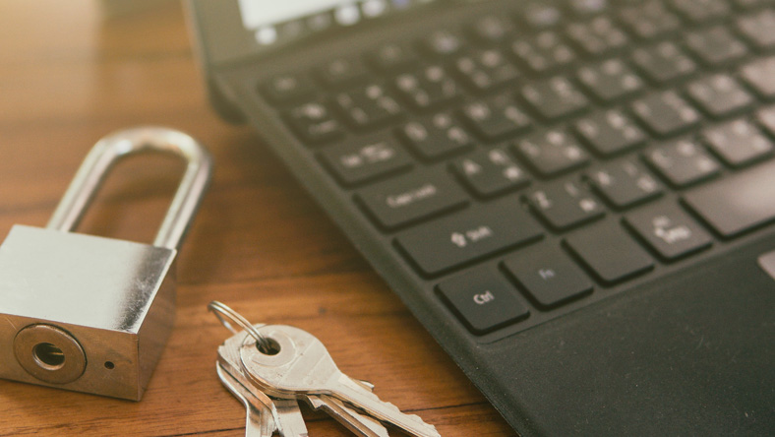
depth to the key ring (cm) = 21.1
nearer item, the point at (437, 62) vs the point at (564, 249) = point at (564, 249)
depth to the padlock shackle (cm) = 24.2
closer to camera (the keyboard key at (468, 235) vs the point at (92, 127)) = keyboard key at (468, 235)
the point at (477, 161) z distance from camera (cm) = 23.6
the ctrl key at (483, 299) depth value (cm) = 20.9
